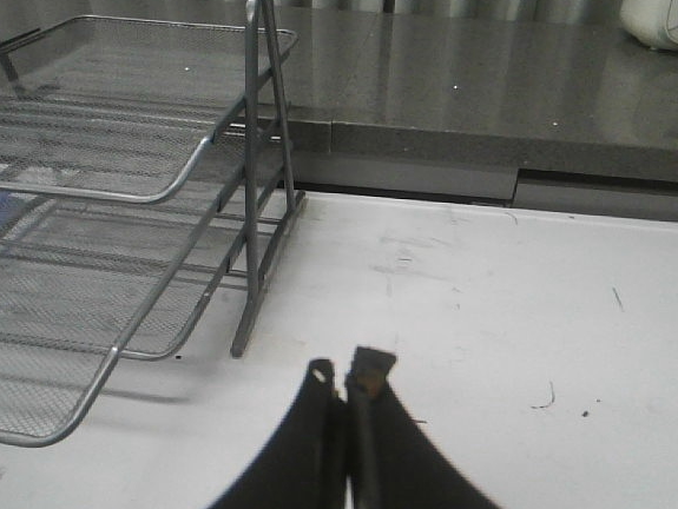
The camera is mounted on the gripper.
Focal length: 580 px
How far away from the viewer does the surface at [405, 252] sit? 61.9 cm
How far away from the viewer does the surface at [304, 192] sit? 70.4 cm
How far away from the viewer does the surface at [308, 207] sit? 68.9 cm
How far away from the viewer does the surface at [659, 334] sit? 52.4 cm
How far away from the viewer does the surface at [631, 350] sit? 50.6 cm
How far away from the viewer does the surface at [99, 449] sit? 40.5 cm
